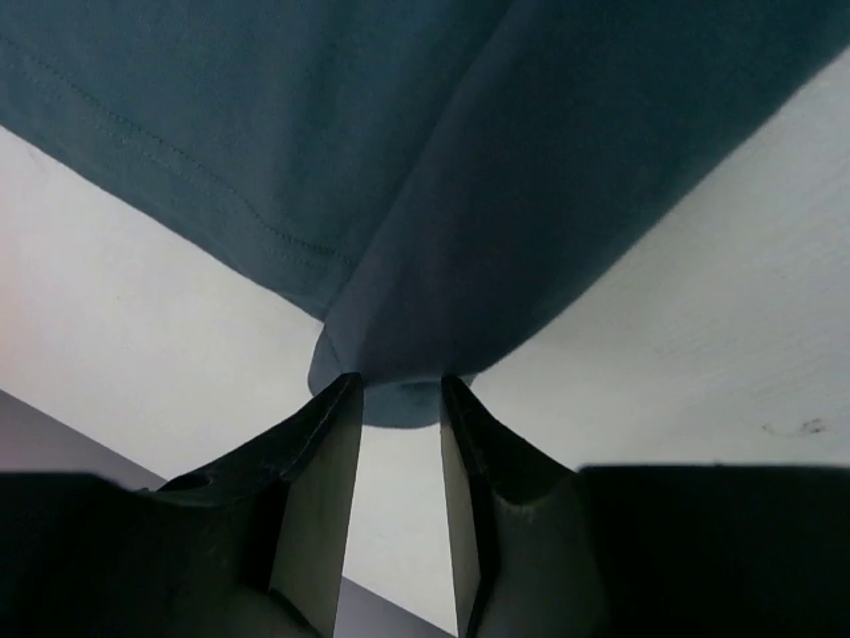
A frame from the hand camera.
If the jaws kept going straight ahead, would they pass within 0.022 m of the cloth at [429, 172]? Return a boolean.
False
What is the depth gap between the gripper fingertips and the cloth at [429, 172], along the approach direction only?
Roughly 0.032 m
